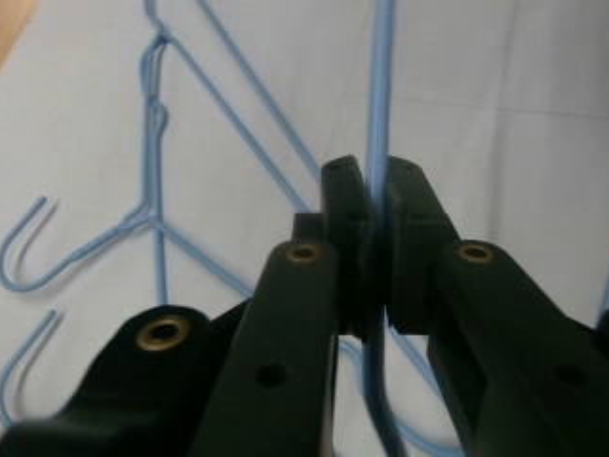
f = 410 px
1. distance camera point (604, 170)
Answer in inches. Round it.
8
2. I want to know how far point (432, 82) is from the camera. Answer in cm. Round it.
24
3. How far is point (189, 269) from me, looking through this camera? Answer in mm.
245
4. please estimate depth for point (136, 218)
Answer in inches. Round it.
11
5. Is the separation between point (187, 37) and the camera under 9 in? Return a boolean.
False
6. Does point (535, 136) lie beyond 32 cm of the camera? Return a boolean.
False
